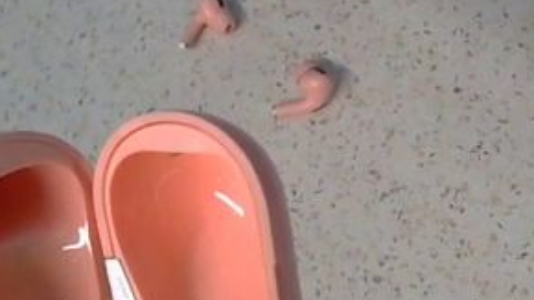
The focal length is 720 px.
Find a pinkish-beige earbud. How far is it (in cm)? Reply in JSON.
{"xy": [313, 76], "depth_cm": 32.3}
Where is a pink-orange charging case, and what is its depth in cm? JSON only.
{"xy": [2, 225], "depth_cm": 9.0}
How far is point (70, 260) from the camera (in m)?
0.094
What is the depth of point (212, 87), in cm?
35.2
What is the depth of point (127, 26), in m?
0.377
